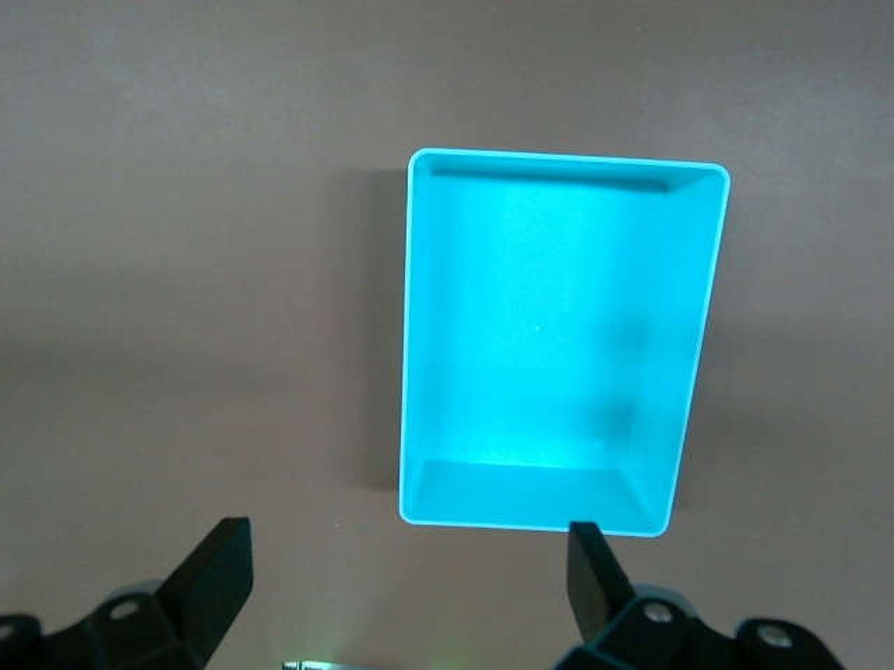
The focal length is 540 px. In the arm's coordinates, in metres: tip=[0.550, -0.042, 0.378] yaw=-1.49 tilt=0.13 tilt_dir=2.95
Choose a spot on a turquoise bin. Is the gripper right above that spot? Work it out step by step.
Turquoise bin: at (560, 271)
Spot straight below the gripper: (448, 306)
Error right in the picture ~ 0.108 m
Error up in the picture ~ 0.033 m
Picture right, in the arm's axes = (cos(yaw), sin(yaw)) = (cos(-1.49), sin(-1.49)) = (0.081, -0.997)
Picture up, in the arm's axes = (-sin(yaw), cos(yaw)) = (0.997, 0.081)
Move = error right * picture right + error up * picture up = 0.108 * (0.081, -0.997) + 0.033 * (0.997, 0.081) = (0.042, -0.105) m
New position = tip + move = (0.550, -0.042) + (0.042, -0.105) = (0.592, -0.147) m
Distance to move = sqrt(0.042**2 + (-0.105)**2) = 0.113 m
Lined up (within 0.02 m)? 0.113 >= 0.02, so no
